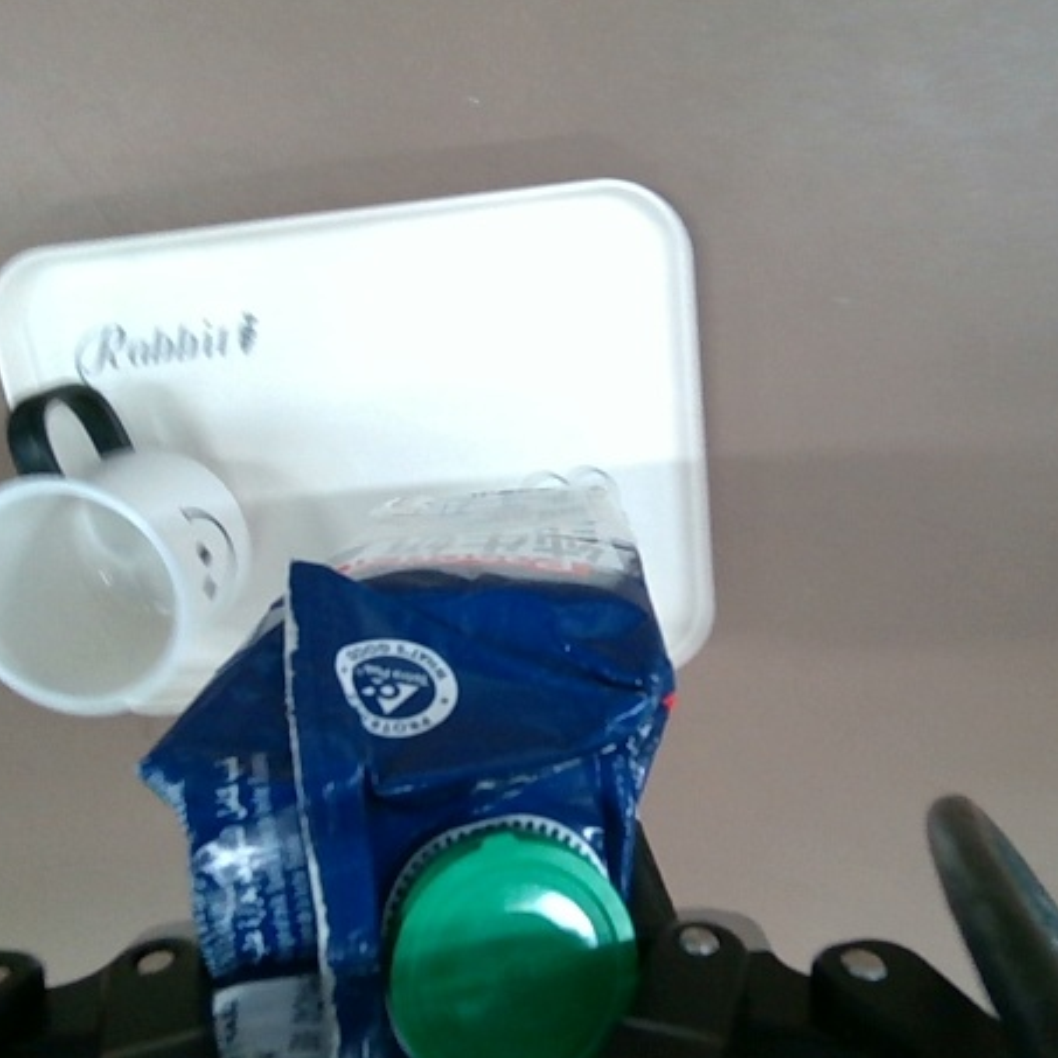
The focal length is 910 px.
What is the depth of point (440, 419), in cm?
40.2
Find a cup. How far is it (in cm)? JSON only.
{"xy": [89, 575], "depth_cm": 41.9}
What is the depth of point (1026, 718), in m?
0.435
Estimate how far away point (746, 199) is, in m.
0.374
